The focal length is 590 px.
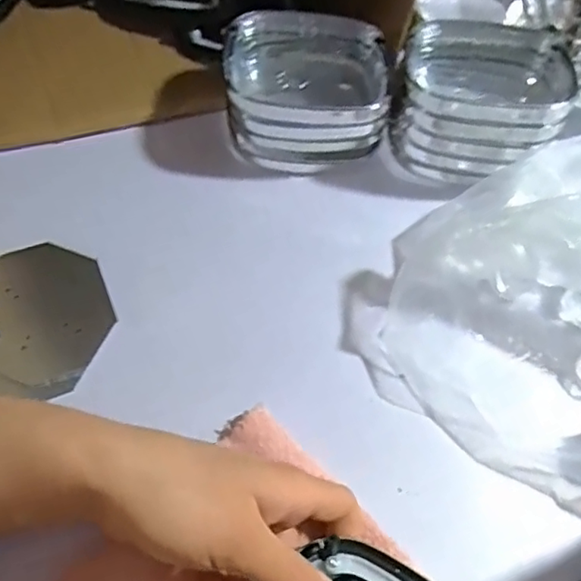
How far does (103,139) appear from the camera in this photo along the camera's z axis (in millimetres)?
475

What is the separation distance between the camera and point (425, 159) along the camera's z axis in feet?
1.424

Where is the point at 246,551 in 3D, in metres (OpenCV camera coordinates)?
(-0.019, 0.111, 0.242)

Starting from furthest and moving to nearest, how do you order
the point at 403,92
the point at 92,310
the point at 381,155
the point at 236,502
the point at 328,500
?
the point at 381,155, the point at 403,92, the point at 92,310, the point at 328,500, the point at 236,502

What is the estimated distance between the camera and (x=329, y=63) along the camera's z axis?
1.560ft

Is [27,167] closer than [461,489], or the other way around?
[27,167]

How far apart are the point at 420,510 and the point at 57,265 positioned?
392mm

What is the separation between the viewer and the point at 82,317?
37.5 centimetres

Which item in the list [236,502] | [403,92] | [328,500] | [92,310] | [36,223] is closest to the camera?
[236,502]

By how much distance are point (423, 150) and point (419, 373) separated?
166 mm

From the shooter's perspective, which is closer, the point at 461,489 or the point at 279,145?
the point at 279,145

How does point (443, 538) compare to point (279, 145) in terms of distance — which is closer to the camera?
point (279, 145)

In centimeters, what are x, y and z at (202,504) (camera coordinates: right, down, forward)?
(-3.6, 8.9, 24.0)

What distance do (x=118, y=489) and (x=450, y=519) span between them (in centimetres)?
41.0

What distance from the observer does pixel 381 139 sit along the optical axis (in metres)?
0.452

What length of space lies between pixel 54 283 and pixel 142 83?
205 millimetres

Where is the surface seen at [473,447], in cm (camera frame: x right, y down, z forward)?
(11.3, 9.7, 34.4)

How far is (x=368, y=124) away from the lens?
42.6 centimetres

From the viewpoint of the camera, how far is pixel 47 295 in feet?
1.271

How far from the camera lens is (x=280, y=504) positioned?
0.262 metres

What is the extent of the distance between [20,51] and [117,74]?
71mm

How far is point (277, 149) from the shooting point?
17.24 inches

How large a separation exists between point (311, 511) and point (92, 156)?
0.332m
